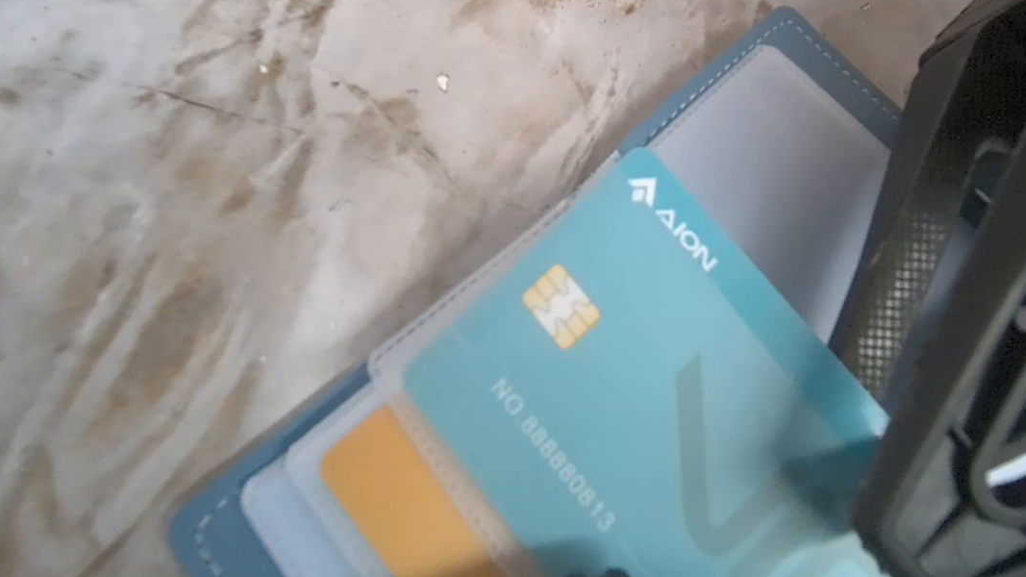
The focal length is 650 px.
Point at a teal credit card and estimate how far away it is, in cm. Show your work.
Position in the image: (653, 419)
Edges: (610, 567), (853, 379)
Size in the image = √((853 - 610)² + (567 - 379)²) = 307 px
Physical size ≈ 4.5 cm
Depth = focal length × physical size / size in the image = 650 × 4.5 / 307 = 9.5 cm
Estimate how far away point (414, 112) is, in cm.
14.0
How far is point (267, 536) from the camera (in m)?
0.097
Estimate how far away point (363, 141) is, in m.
0.134
